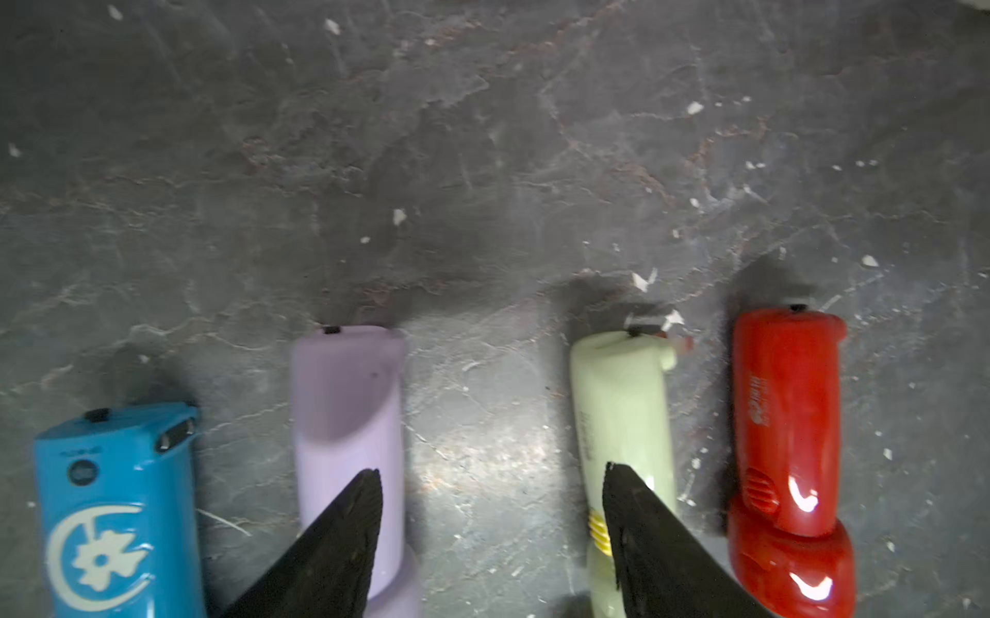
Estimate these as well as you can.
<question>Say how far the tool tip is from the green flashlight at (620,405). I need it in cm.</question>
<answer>5.9</answer>
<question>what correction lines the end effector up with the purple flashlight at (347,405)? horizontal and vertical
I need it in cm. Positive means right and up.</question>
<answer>-5.1, 0.2</answer>
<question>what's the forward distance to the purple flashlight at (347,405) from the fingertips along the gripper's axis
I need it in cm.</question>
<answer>2.8</answer>
